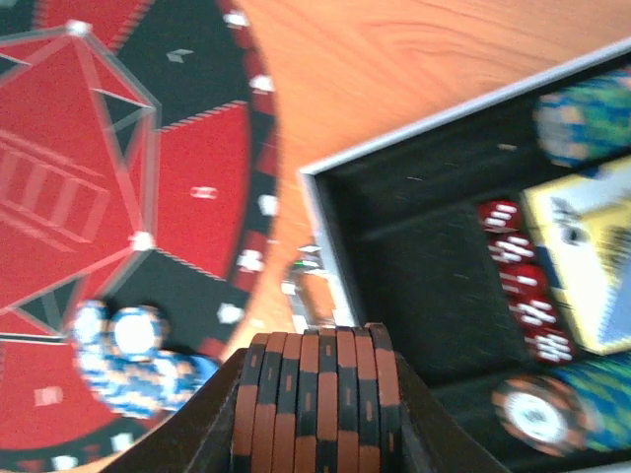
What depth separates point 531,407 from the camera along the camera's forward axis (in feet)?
0.66

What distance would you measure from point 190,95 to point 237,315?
174 millimetres

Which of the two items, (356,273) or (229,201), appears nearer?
(356,273)

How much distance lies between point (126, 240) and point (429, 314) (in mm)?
235

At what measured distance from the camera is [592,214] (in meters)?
0.20

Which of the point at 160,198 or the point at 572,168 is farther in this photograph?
the point at 160,198

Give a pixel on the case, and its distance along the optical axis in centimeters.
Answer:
(325, 211), 23.4 centimeters

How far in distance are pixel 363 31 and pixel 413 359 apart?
226 mm

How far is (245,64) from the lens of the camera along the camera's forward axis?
29.1cm

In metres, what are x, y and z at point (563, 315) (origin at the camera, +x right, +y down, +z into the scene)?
(0.136, 0.044, 0.209)

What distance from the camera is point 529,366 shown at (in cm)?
21.2

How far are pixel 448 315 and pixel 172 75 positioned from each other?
10.79 inches

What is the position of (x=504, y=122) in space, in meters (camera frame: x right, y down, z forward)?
(0.113, -0.067, 0.229)

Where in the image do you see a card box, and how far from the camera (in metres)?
[593,246], 0.200 metres

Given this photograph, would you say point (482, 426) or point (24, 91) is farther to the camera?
point (24, 91)

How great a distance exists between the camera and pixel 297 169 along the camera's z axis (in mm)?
276

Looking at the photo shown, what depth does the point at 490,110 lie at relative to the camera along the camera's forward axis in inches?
8.75

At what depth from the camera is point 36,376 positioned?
0.32 m

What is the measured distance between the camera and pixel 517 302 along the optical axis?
0.714 ft
